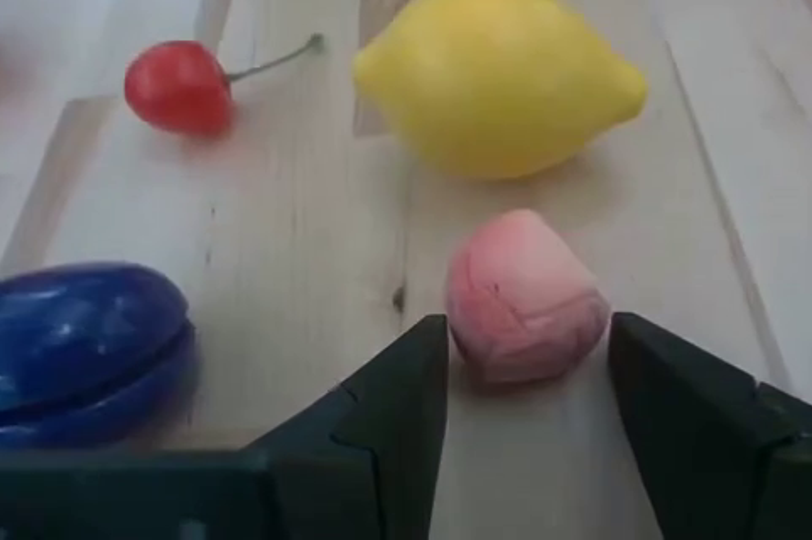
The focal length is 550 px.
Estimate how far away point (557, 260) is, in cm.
10.5
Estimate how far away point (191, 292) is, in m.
0.127
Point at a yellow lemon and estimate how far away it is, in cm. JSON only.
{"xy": [497, 81], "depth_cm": 10.9}
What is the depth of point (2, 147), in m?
0.155
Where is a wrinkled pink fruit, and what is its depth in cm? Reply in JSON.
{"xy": [527, 304], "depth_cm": 10.0}
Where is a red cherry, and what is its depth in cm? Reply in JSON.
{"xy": [178, 81], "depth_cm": 13.5}
